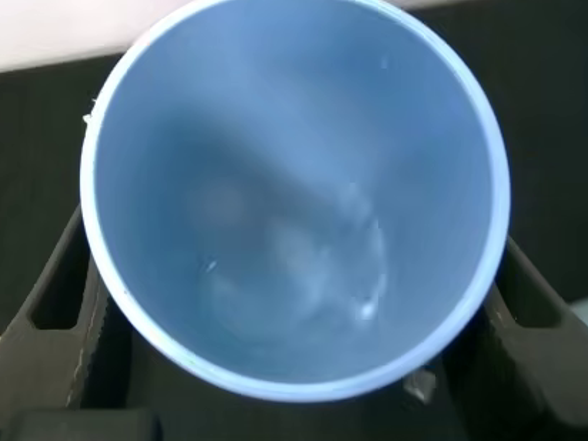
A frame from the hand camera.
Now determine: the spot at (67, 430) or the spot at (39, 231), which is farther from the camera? the spot at (39, 231)
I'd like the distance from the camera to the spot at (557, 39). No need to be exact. about 369 mm
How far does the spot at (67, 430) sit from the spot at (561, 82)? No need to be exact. about 392 mm
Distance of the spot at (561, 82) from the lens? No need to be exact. about 356 mm
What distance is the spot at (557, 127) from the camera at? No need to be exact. about 344 mm
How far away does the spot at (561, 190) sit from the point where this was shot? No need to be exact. about 329 mm
